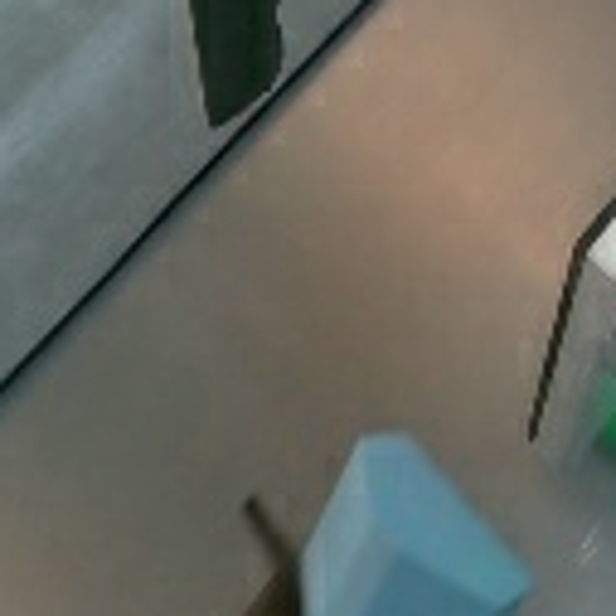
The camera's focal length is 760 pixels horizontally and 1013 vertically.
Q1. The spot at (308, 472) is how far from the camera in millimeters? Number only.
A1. 376

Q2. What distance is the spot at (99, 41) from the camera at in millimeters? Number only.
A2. 431

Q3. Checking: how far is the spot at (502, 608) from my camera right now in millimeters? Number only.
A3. 226

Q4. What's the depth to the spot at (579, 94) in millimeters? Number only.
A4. 437

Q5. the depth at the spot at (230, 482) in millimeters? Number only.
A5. 381

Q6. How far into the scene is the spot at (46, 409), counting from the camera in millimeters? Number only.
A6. 415

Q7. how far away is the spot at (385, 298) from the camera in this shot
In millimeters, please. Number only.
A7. 407

